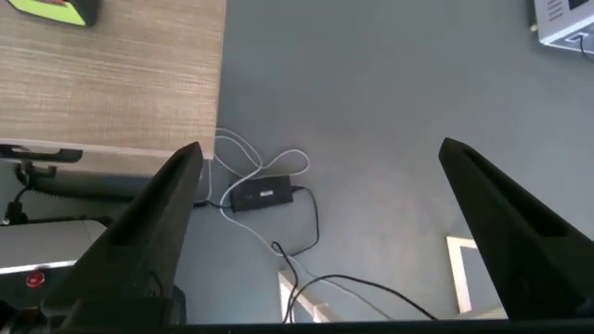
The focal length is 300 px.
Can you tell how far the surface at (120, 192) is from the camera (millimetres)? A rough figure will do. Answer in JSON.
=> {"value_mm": 879}
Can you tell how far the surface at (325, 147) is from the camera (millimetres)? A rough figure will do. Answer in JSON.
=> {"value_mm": 1117}
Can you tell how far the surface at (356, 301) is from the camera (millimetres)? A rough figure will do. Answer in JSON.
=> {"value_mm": 1081}
